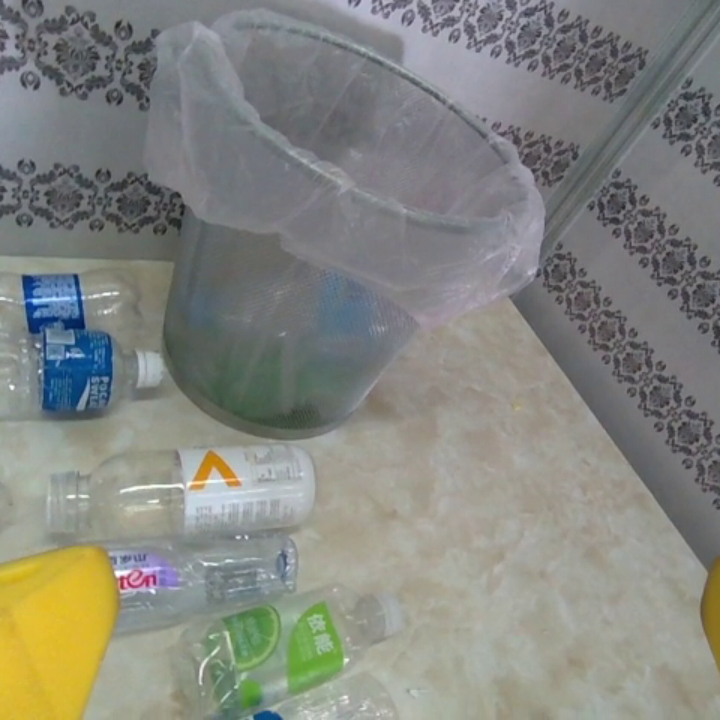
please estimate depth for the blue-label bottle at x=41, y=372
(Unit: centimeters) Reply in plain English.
Looking through the camera, the blue-label bottle at x=41, y=372 is about 43.4 cm away.
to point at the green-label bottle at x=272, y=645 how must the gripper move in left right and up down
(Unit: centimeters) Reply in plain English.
To center the green-label bottle at x=272, y=645 on the tool axis, the gripper moves 8.8 cm to the left and 25.5 cm down.
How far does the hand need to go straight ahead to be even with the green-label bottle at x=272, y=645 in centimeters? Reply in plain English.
Along where the gripper points, the separation between its tips and the green-label bottle at x=272, y=645 is 18.9 cm.
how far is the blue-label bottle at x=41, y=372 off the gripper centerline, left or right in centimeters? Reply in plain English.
The lateral move that lines the hand up with the blue-label bottle at x=41, y=372 is 27.3 cm to the left.
